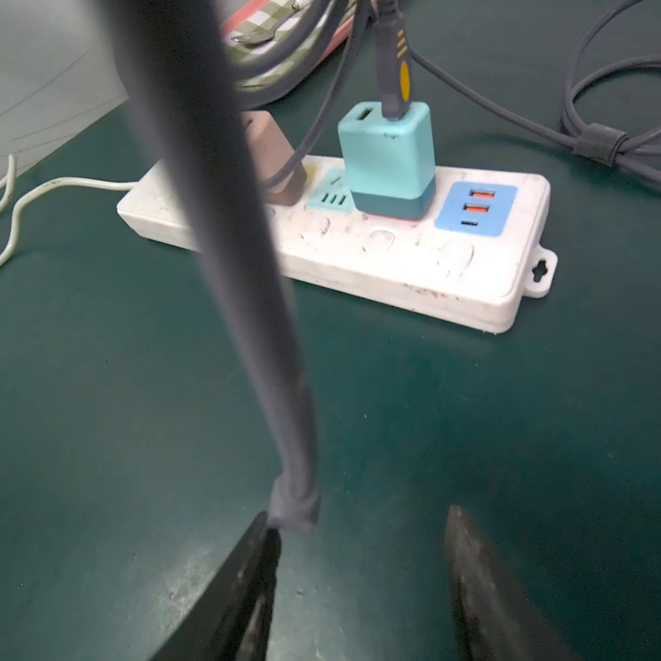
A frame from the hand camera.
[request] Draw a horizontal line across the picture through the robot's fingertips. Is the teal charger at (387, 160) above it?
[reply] yes
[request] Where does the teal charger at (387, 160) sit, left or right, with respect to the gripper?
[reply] right
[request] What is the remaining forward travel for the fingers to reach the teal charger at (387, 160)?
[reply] around 0.131 m
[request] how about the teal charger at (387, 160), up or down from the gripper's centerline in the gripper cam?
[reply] up
